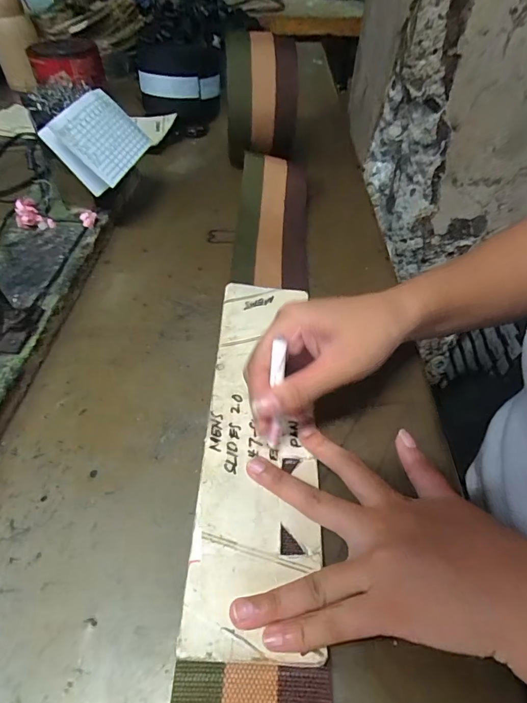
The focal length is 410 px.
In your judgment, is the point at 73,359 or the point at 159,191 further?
the point at 159,191

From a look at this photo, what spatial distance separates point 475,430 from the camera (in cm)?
41.4

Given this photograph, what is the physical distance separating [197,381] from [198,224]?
0.22 meters

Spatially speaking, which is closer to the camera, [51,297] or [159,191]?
[51,297]

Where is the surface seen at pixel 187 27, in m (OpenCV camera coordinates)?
(-0.145, -0.620, 0.777)

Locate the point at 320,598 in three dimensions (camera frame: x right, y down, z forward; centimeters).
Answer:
(2.9, 12.6, 20.7)

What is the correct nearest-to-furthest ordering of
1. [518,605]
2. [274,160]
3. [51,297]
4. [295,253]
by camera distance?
[518,605] < [51,297] < [295,253] < [274,160]

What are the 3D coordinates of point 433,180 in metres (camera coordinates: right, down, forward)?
(0.199, -0.199, 0.474)

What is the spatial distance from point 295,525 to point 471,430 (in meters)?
0.26

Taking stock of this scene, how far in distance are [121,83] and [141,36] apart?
0.10 meters

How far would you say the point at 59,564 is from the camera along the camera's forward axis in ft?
0.76

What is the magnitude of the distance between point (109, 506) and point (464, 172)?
0.49 meters

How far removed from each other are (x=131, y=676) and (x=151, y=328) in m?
0.24

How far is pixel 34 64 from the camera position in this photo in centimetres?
60.8

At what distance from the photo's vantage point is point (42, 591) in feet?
0.72

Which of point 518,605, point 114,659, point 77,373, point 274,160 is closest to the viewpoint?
point 518,605

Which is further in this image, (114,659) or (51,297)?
(51,297)

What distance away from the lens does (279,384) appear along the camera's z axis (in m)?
0.25

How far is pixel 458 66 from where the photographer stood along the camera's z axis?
1.280ft

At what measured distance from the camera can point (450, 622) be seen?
177 millimetres

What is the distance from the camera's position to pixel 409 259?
22.00 inches

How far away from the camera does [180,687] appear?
0.19 m

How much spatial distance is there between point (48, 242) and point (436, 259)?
478mm
